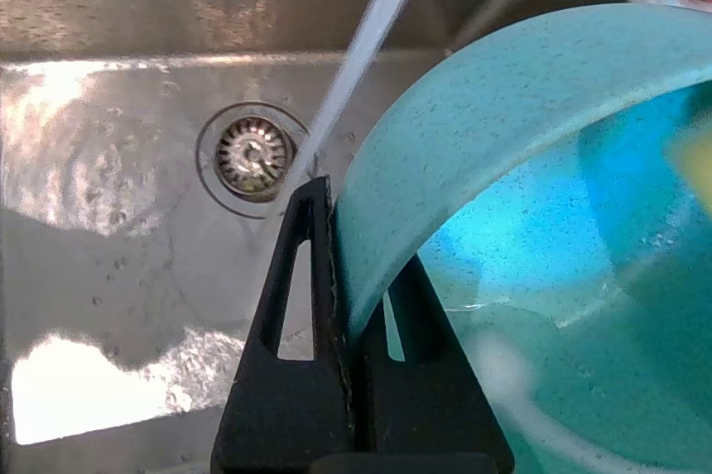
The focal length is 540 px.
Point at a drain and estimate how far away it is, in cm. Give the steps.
Pixel: (250, 138)
Edges: (219, 203), (267, 104)
Apparent size = sqrt((267 - 219)^2 + (203 - 104)^2) = 110 px
Real size: about 10.1 cm
Depth = focal length * real size / apparent size = 540 * 10.1 / 110 = 49.6 cm
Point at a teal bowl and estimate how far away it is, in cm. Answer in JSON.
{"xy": [636, 342], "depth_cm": 14.5}
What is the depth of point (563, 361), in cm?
14.8
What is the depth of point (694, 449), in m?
0.126
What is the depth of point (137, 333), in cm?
42.6
